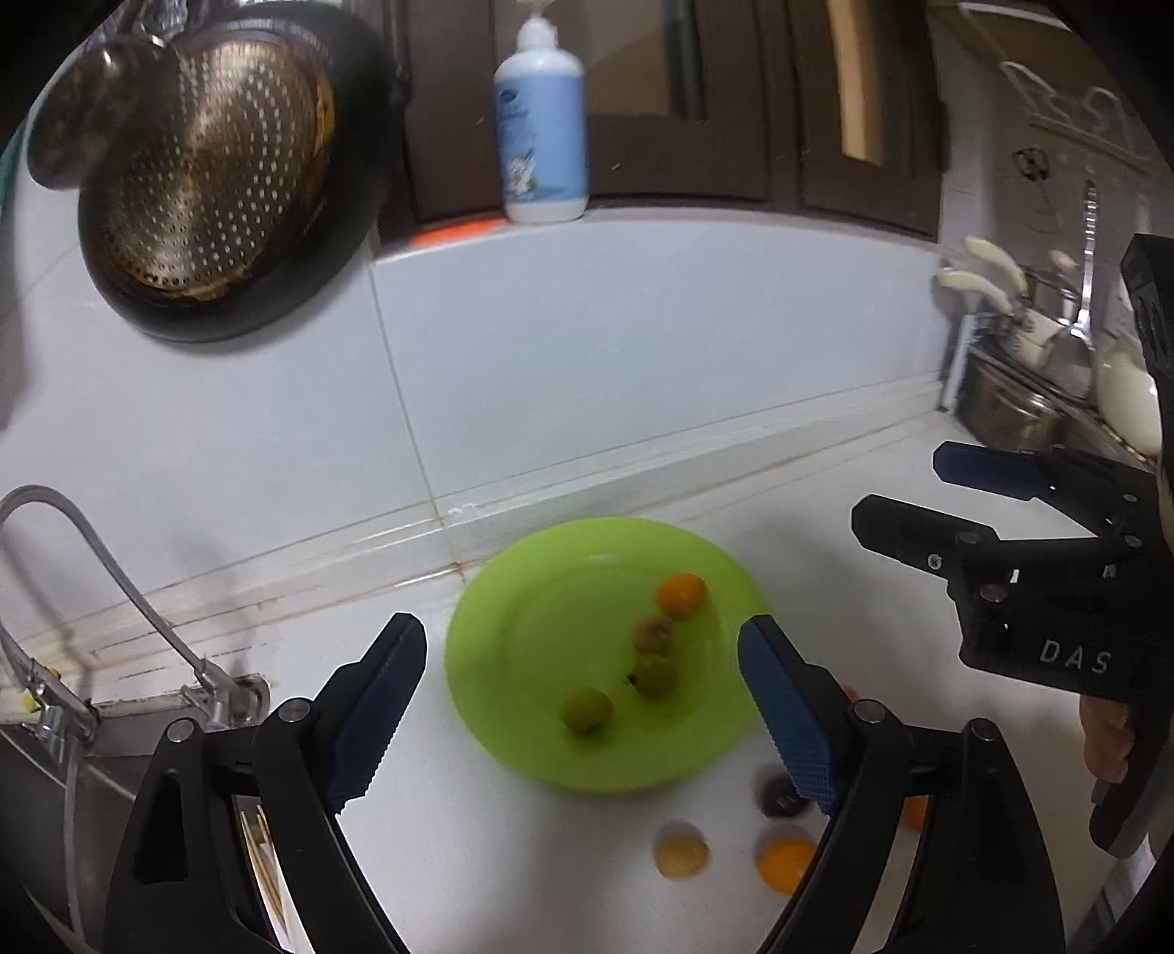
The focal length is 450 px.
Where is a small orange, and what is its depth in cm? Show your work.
Pixel: (682, 594)
Edges: (661, 608), (703, 580)
Apparent size = √((703 - 661)² + (608 - 580)²) = 50 px
Real size ≈ 3.5 cm
Distance = focal length · real size / apparent size = 450 · 3.5 / 50 = 31.5 cm
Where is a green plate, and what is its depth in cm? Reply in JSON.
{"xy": [544, 621], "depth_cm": 31.1}
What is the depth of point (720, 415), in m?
0.40
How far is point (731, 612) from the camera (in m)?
0.29
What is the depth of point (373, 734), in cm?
7.5
